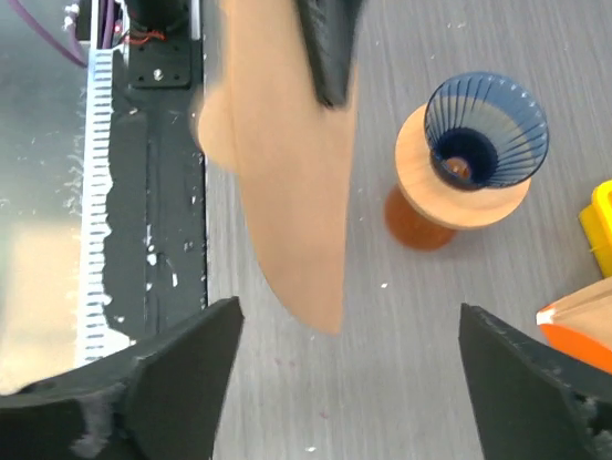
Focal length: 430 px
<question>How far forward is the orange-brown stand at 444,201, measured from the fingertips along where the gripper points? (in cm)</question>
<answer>18.7 cm.</answer>
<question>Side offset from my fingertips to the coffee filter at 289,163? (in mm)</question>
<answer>For the coffee filter at 289,163: 18 mm to the left.</answer>
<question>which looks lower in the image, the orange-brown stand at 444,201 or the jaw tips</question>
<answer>In the image, the jaw tips appear lower than the orange-brown stand at 444,201.</answer>
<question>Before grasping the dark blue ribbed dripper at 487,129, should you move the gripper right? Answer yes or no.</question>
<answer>yes</answer>
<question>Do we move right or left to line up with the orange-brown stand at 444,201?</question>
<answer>Right!</answer>
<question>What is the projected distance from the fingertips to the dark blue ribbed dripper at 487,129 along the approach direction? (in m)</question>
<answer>0.240 m.</answer>
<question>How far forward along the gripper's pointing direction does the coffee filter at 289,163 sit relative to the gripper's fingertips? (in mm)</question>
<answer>Around 27 mm forward.</answer>
